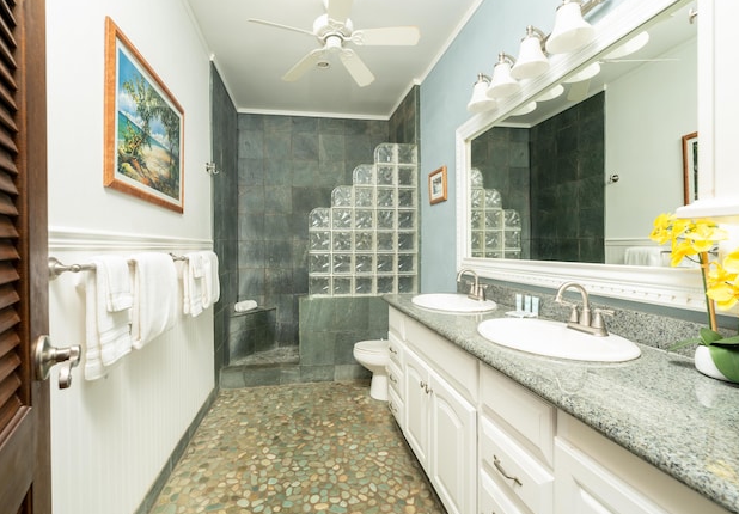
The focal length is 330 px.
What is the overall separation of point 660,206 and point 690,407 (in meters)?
0.61

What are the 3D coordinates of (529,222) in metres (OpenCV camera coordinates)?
(0.75, -0.16, 1.53)

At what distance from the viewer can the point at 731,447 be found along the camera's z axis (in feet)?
1.55

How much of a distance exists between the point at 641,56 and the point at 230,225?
114 inches

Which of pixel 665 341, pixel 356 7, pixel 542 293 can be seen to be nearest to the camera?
pixel 665 341

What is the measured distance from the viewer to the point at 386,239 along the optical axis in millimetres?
2678

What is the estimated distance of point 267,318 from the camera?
3255mm

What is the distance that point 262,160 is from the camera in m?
3.35

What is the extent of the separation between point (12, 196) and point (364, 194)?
2230mm

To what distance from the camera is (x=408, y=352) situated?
5.39 feet

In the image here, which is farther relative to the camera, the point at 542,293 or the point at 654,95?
the point at 542,293

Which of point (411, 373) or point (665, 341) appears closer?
point (665, 341)

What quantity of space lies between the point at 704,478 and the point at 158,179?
1.89 m

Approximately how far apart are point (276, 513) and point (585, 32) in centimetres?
216

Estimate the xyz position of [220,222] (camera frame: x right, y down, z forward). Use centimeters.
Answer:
(-119, -27, 262)

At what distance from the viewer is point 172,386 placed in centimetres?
162

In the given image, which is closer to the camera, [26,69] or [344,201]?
[26,69]

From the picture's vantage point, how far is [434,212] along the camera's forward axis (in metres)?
2.45

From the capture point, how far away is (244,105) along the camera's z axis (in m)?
3.23

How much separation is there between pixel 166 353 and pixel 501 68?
202cm

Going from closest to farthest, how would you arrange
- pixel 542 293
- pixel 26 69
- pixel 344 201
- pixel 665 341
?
pixel 26 69
pixel 665 341
pixel 542 293
pixel 344 201

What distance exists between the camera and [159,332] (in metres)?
1.24

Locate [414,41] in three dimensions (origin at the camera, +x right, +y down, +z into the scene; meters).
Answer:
(0.24, -1.14, 1.71)
